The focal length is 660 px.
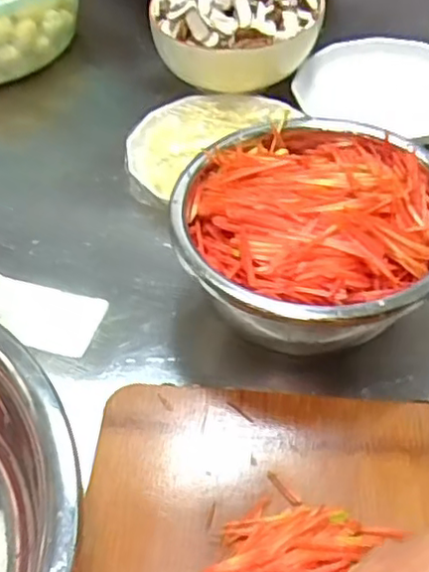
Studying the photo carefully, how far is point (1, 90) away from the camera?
854 millimetres

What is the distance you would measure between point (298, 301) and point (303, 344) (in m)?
0.08

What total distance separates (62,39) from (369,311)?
1.913 feet

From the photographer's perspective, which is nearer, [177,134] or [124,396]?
[124,396]

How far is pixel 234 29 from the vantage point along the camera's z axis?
0.73 m

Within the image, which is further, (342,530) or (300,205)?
(300,205)

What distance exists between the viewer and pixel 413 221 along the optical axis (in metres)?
0.53

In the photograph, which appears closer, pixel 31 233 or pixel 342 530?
pixel 342 530

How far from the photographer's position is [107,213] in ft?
2.28

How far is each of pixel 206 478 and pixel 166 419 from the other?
6.0 centimetres

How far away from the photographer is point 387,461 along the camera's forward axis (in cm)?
47.6

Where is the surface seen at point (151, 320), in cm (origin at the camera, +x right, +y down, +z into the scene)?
(-5.7, 3.2, 59.6)

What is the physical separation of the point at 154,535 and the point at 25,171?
1.498ft

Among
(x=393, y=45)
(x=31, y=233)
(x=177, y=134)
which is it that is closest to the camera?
(x=31, y=233)

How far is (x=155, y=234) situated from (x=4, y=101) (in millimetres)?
331

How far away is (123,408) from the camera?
0.51 m

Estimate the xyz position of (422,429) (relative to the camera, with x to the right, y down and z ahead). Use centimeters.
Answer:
(15.2, 10.6, 49.0)

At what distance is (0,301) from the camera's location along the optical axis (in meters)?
0.61

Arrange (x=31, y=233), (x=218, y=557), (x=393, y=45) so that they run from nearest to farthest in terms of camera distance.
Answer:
(x=218, y=557) → (x=31, y=233) → (x=393, y=45)

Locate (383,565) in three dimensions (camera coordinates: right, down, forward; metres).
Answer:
(0.082, 0.135, 0.312)

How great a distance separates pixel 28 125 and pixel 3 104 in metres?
0.04

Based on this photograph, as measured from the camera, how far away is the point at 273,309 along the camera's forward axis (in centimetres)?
48.1

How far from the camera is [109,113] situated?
3.076 feet
